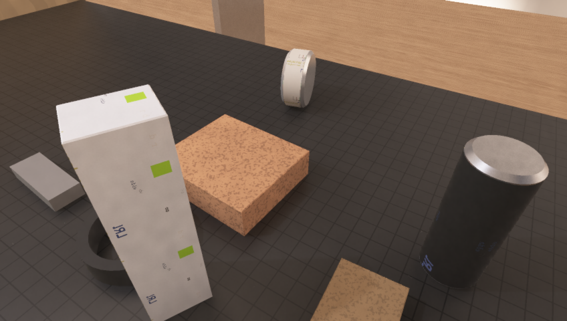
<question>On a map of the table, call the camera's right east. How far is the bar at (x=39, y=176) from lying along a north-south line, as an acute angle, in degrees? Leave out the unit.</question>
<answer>54</answer>
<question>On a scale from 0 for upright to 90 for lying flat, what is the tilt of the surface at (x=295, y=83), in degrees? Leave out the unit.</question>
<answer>16</answer>
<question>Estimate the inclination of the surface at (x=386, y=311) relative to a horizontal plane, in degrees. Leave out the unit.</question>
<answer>0</answer>
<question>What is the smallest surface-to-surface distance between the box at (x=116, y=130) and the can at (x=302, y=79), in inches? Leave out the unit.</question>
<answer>10.7</answer>
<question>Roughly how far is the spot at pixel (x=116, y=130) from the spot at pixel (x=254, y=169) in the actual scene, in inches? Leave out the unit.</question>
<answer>8.2</answer>
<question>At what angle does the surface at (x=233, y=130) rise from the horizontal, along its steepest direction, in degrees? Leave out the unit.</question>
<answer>0</answer>
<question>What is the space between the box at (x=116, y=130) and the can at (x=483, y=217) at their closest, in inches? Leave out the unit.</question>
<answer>7.6</answer>
